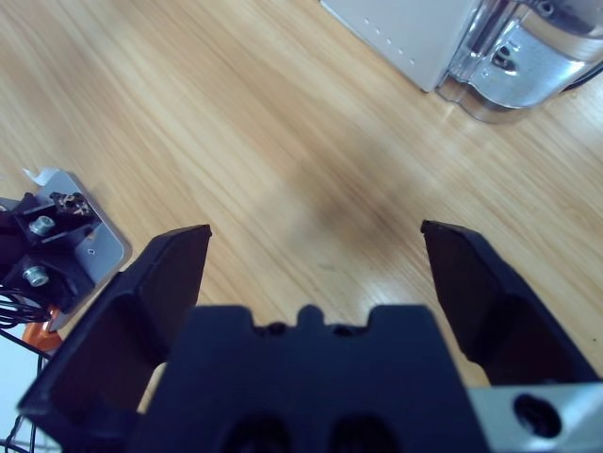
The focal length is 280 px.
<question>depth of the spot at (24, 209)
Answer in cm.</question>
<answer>23.6</answer>
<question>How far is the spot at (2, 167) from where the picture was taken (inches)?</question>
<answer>10.8</answer>
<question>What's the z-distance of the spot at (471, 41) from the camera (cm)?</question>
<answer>16.6</answer>
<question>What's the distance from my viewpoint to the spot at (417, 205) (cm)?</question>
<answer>21.7</answer>
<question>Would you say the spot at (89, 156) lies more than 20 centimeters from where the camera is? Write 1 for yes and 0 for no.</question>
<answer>1</answer>
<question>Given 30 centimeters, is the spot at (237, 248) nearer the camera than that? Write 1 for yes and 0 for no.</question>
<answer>1</answer>
